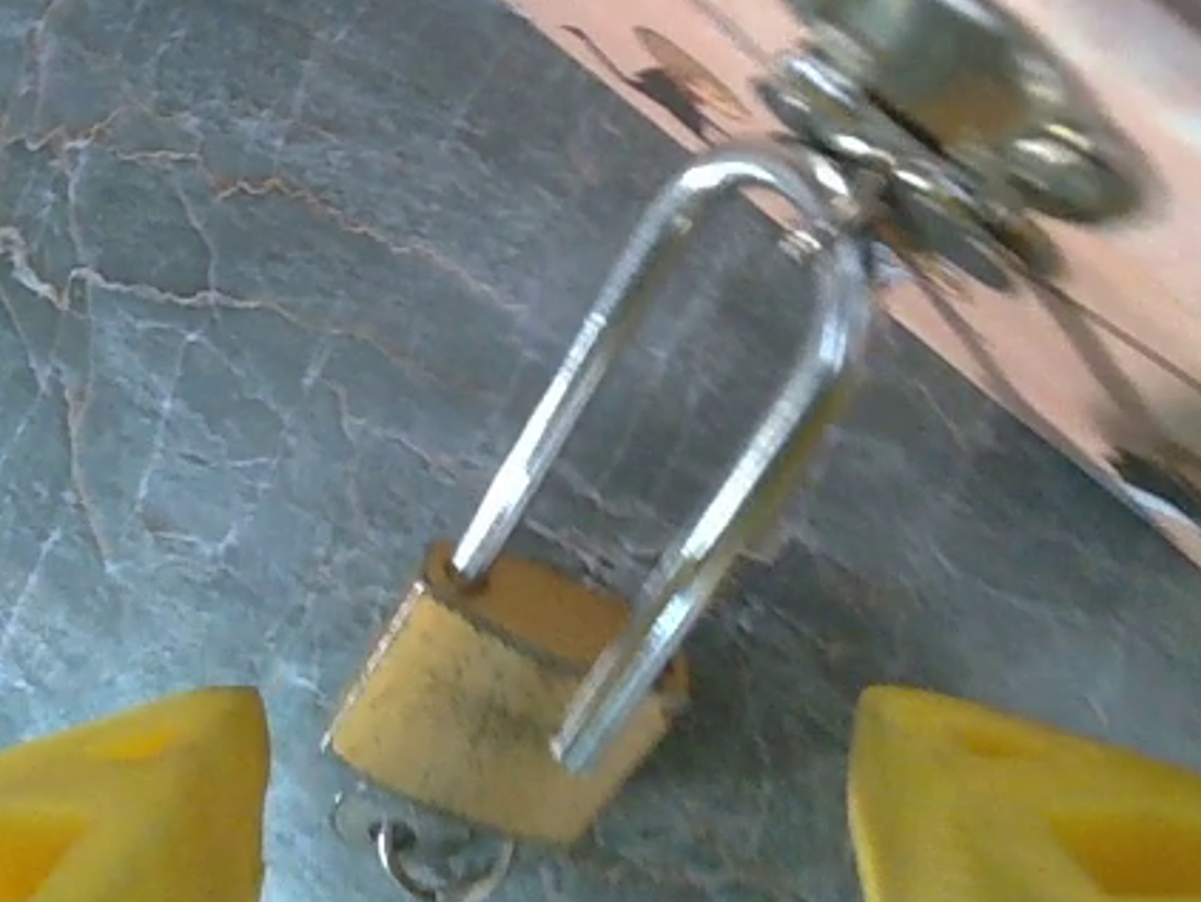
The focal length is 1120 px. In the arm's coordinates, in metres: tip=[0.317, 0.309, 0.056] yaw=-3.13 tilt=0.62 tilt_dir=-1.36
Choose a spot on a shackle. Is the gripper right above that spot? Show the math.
Shackle: at (764, 462)
Going straight down, the gripper lands at: (565, 742)
Error right in the picture ≈ 0.016 m
Error up in the picture ≈ 0.023 m
Picture right, in the arm's axes = (cos(yaw), sin(yaw)) = (cos(-3.13), sin(-3.13)) = (-1.000, -0.012)
Picture up, in the arm's axes = (-sin(yaw), cos(yaw)) = (0.012, -1.000)
Move = error right × picture right + error up × picture up = 0.016 × (-1.000, -0.012) + 0.023 × (0.012, -1.000) = (-0.016, -0.023) m
Target = tip + move = (0.317, 0.309) + (-0.016, -0.023) = (0.301, 0.286) m
Distance to move = √((-0.016)² + (-0.023)²) = 0.028 m
Lined up (within 0.02 m)? 0.028 ≥ 0.02, so no
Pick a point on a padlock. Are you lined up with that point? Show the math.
Padlock: at (493, 698)
Going straight down, the gripper lands at: (565, 742)
Error right in the picture ≈ -0.009 m
Error up in the picture ≈ 0.001 m
Picture right, in the arm's axes = (cos(yaw), sin(yaw)) = (cos(-3.13), sin(-3.13)) = (-1.000, -0.012)
Picture up, in the arm's axes = (-sin(yaw), cos(yaw)) = (0.012, -1.000)
Move = error right × picture right + error up × picture up = -0.009 × (-1.000, -0.012) + 0.001 × (0.012, -1.000) = (0.009, -0.001) m
Target = tip + move = (0.317, 0.309) + (0.009, -0.001) = (0.326, 0.308) m
Distance to move = √(0.009² + (-0.001)²) = 0.009 m
Lined up (within 0.02 m)? 0.009 < 0.02, so yes
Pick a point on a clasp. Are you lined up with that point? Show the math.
Clasp: at (934, 106)
Going straight down, the gripper lands at: (565, 742)
Error right in the picture ≈ 0.025 m
Error up in the picture ≈ 0.042 m
Picture right, in the arm's axes = (cos(yaw), sin(yaw)) = (cos(-3.13), sin(-3.13)) = (-1.000, -0.012)
Picture up, in the arm's axes = (-sin(yaw), cos(yaw)) = (0.012, -1.000)
Move = error right × picture right + error up × picture up = 0.025 × (-1.000, -0.012) + 0.042 × (0.012, -1.000) = (-0.024, -0.042) m
Target = tip + move = (0.317, 0.309) + (-0.024, -0.042) = (0.293, 0.267) m
Distance to move = √((-0.024)² + (-0.042)²) = 0.048 m
Lined up (within 0.02 m)? 0.048 ≥ 0.02, so no
